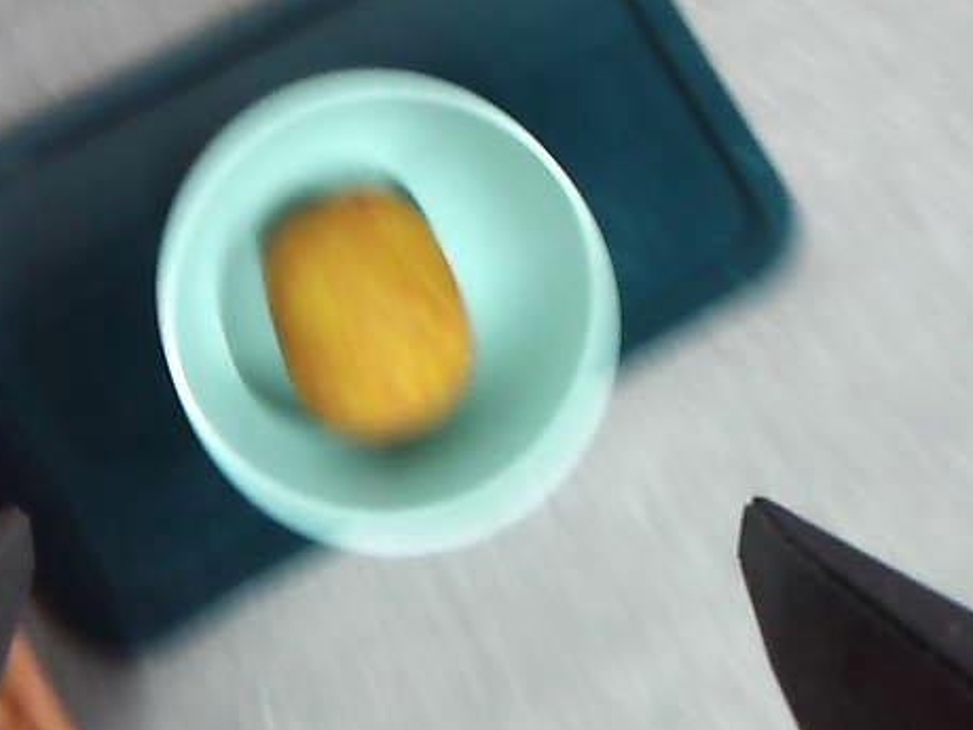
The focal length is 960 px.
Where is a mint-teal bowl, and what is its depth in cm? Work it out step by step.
Position in the image: (517, 233)
Opposite edges: (186, 411), (589, 210)
Span in pixels = √((589 - 186)² + (411 - 210)²) = 450 px
Physical span ≈ 12.4 cm
Distance = focal length × physical span / span in pixels = 960 × 12.4 / 450 = 26.5 cm
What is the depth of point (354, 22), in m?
0.328
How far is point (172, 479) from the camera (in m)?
0.305
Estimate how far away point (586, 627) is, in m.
0.310
